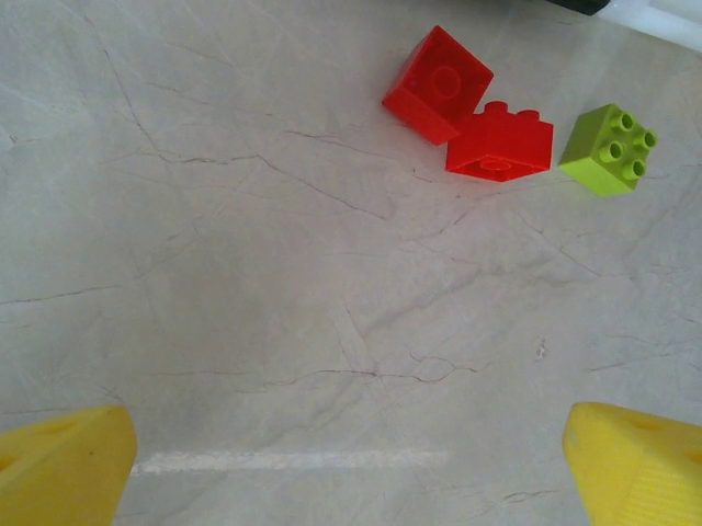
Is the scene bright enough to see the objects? Yes, the lighting is bright enough to see the objects clearly.
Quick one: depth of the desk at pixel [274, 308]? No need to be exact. Roughly 173 millimetres
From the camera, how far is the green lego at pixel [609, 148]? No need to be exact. Roughly 194 millimetres
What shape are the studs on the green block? Round and hollow
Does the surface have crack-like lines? Yes, thin dark lines run across the surface.
